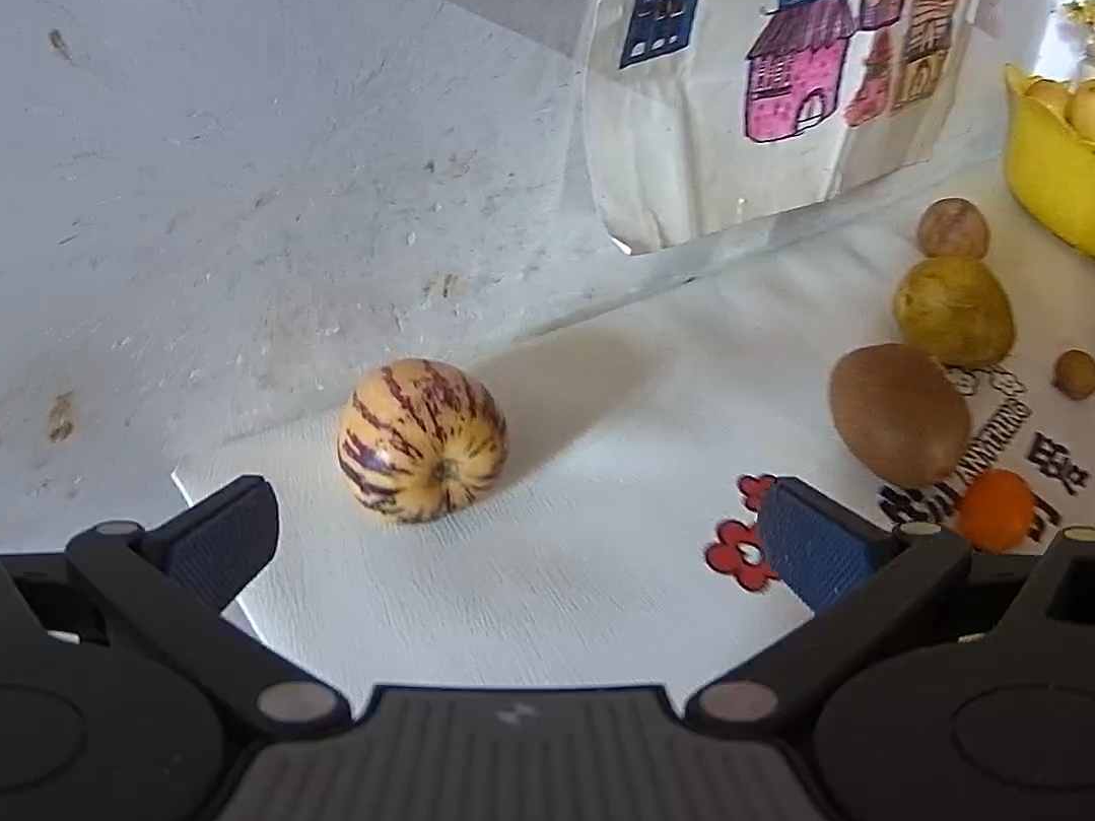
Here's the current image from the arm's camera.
Could a parallel gripper set to 0.03m close around the striped melon near column 422, row 432? Write 1 for yes and 0 for no.
=> 0
How far from the camera would you say the brown kiwi near column 902, row 419 is?
=> Approximately 0.253m.
I'd like to know the distance between the striped melon near column 422, row 432 and the brown kiwi near column 902, row 419.
=> Approximately 0.176m.
